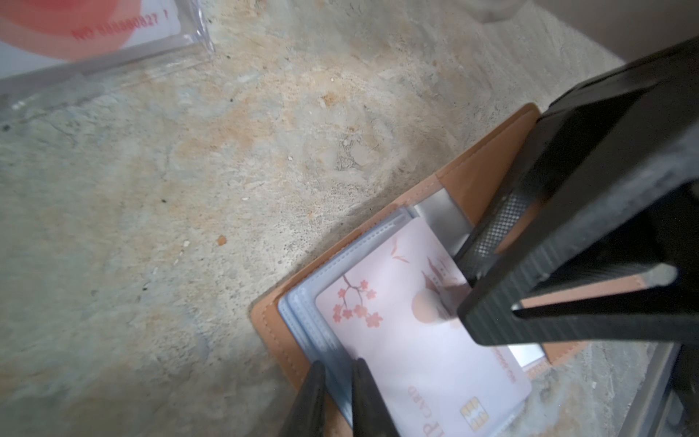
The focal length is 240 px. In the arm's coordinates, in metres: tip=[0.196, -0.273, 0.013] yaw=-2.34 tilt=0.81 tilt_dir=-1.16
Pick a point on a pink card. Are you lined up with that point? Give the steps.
Pink card: pixel (397, 341)
Spot straight below the gripper: (339, 367)
Gap right in the image ≈ 0.020 m
Gap up in the image ≈ 0.010 m
Image right, in the arm's axes = (cos(yaw), sin(yaw)) = (cos(-2.34), sin(-2.34)) = (-0.696, -0.718)
Image up, in the arm's axes = (-sin(yaw), cos(yaw)) = (0.718, -0.696)
Move = gap right × image right + gap up × image up = 0.020 × (-0.696, -0.718) + 0.010 × (0.718, -0.696) = (-0.007, -0.021) m
Target = tip + move = (0.196, -0.273) + (-0.007, -0.021) = (0.189, -0.294) m
Length of the move = √((-0.007)² + (-0.021)²) = 0.022 m
Lined up (within 0.02 m)? 0.022 ≥ 0.02, so no
